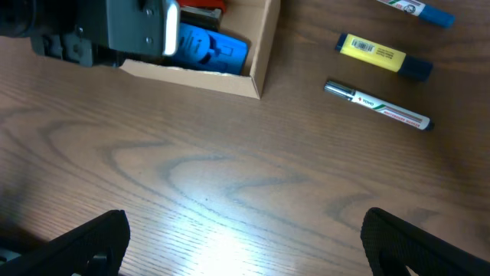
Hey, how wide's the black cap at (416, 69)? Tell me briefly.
It measures about 2.3 cm.
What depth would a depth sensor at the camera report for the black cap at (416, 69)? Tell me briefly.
Estimated at 30.1 cm.
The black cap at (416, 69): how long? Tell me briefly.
Maybe 3.2 cm.
